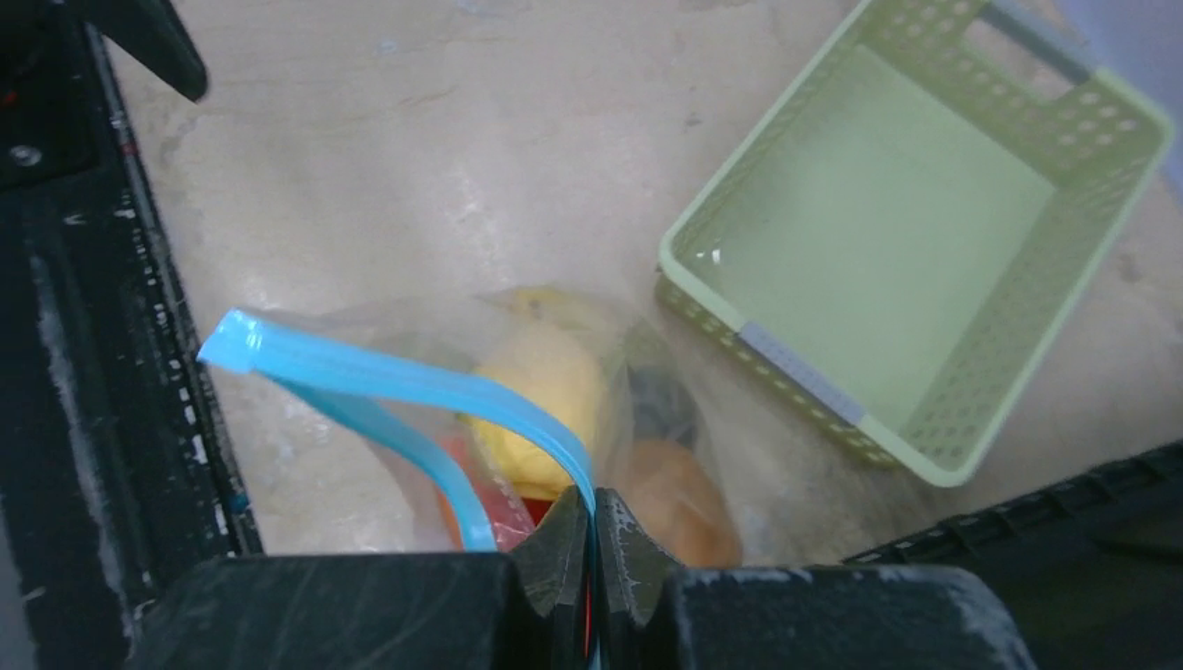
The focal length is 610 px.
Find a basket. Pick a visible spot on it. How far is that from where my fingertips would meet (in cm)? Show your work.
Where the fingertips would meet: at (592, 492), depth ≈ 14.6 cm
Basket: at (889, 240), depth ≈ 43.7 cm
Ahead = object depth − fingertip depth = 43.7 − 14.6 = 29.1 cm
Right of the fingertips ≈ 21.1 cm
Down from the fingertips ≈ -11.0 cm
Distance = √(ahead² + right² + down²) = √(29.1² + 21.1² + (-11.0)²) = 37.6 cm
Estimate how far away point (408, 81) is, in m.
0.436
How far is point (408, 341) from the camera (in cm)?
39.7
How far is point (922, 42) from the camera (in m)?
0.437
